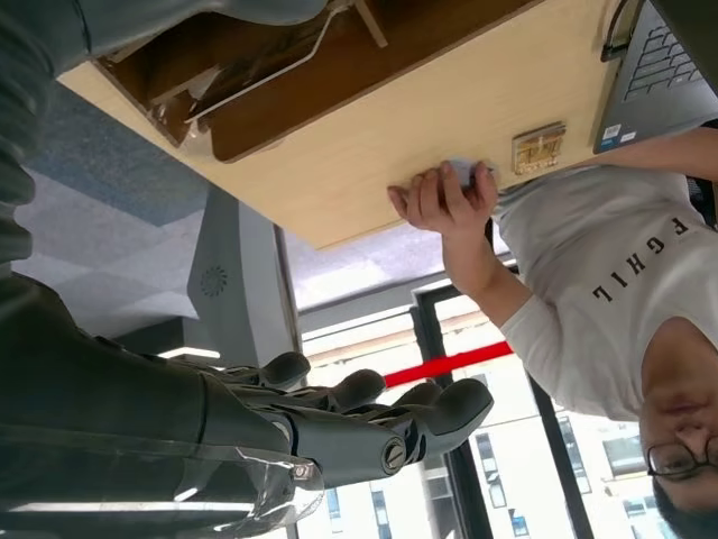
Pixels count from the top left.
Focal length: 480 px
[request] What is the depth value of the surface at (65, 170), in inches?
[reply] 62.9
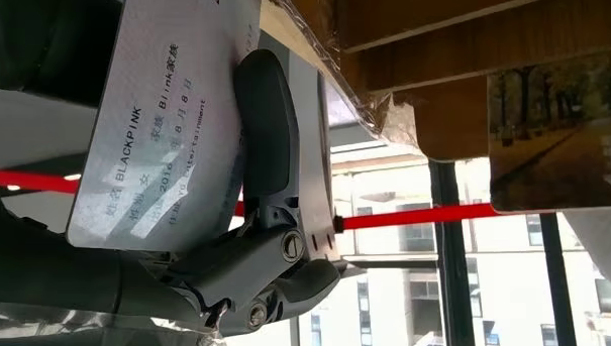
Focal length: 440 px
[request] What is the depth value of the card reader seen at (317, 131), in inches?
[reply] 59.0
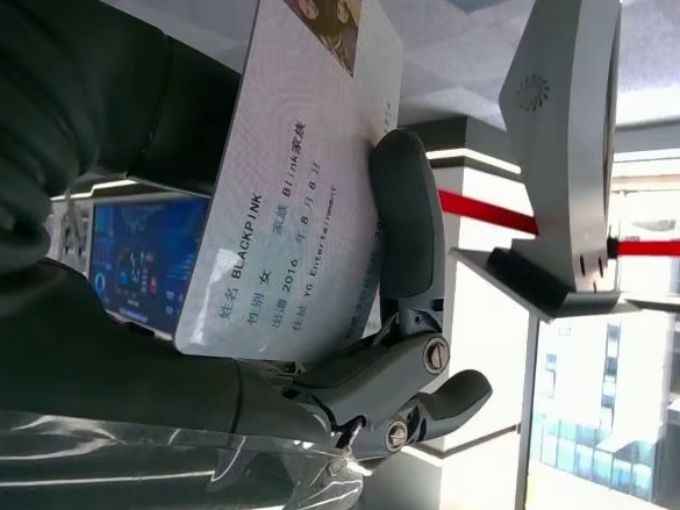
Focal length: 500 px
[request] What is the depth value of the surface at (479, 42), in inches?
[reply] 80.4
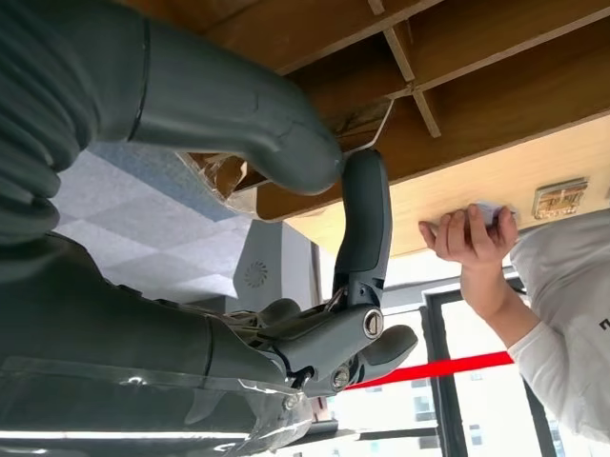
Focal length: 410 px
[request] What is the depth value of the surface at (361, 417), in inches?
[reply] 139.4
